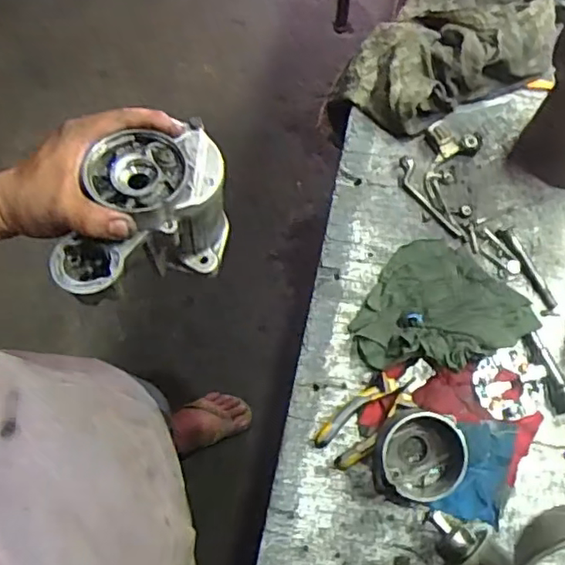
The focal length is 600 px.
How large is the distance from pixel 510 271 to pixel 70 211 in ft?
1.592

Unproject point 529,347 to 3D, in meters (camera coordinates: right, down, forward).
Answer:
(0.269, 0.071, 0.659)

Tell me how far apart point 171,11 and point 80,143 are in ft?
5.426

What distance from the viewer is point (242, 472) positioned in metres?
1.525

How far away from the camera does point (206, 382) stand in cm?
159.1

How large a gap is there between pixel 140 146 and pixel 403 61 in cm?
38.0

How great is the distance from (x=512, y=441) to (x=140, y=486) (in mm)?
387

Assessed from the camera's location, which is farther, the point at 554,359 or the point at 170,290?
the point at 170,290

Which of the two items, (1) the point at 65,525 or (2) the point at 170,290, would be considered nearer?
(1) the point at 65,525

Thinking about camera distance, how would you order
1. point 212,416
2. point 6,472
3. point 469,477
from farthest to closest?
1. point 212,416
2. point 469,477
3. point 6,472

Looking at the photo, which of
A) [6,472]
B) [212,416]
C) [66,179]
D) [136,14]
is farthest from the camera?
[136,14]

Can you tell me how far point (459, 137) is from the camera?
74.3 cm

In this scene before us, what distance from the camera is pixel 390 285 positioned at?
680 mm

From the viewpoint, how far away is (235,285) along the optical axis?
1.637 m

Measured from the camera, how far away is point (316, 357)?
664mm

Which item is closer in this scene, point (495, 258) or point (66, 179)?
point (66, 179)

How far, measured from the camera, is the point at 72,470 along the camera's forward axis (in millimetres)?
366

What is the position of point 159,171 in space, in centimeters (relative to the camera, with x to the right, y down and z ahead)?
(-10.0, -9.0, 49.2)

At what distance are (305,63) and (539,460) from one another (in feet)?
4.878

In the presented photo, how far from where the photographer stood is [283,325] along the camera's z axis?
1.623 m

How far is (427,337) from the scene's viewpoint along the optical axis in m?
0.632

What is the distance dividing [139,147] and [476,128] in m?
0.450

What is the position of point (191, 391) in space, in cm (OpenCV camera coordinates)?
(-23.7, 28.5, 157.8)
